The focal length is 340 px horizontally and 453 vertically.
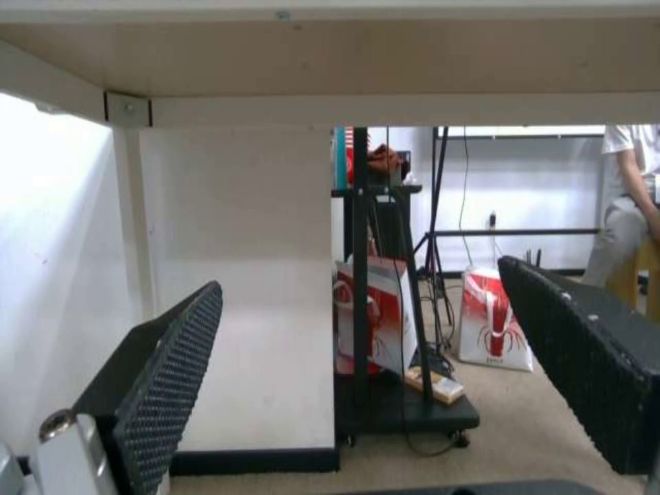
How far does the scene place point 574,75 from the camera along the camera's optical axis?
0.60m

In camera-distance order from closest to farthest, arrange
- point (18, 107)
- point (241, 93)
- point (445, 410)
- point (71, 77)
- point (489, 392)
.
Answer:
1. point (71, 77)
2. point (241, 93)
3. point (18, 107)
4. point (445, 410)
5. point (489, 392)

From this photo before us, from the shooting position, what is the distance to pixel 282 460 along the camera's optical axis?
90.3 cm

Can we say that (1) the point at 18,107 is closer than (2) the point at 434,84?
No

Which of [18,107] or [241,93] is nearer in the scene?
[241,93]

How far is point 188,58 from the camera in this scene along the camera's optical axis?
474 mm

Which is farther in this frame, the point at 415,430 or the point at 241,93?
the point at 415,430

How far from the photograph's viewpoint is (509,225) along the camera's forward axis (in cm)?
298.7

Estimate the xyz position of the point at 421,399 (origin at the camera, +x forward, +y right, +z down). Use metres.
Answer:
(1.051, 0.279, 0.350)

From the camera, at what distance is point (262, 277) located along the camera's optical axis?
0.85m

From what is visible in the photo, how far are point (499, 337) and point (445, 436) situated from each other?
536mm

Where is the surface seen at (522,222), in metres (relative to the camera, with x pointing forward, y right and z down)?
(2.988, 1.696, -0.192)

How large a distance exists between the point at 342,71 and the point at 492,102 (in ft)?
1.17

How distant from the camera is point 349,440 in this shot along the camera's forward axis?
3.280ft

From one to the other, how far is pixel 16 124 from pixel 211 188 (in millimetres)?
478

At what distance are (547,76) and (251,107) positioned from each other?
559mm

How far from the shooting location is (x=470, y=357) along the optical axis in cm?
146.9

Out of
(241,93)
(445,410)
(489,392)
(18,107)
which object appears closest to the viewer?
(241,93)

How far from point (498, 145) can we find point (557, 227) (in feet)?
2.59

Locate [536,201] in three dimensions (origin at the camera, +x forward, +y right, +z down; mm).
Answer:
(2977, 1820, -329)

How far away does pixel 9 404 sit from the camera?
87.4 centimetres

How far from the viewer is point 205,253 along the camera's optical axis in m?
0.84

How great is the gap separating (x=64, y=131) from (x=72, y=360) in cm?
44.0
